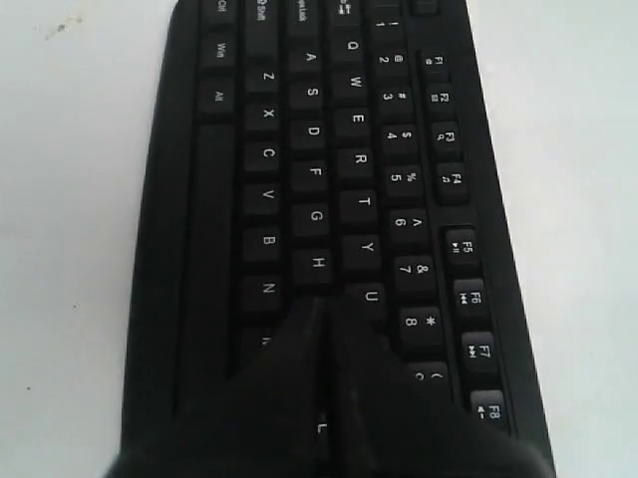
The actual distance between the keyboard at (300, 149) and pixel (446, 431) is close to 15.4 cm.
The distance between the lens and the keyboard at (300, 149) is 20.3 cm.
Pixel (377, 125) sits 20.9 cm from the camera.
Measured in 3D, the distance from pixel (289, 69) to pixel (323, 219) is 7.3 cm.
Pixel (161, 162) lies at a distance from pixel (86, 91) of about 6.6 cm.
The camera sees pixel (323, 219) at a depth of 19.2 cm.
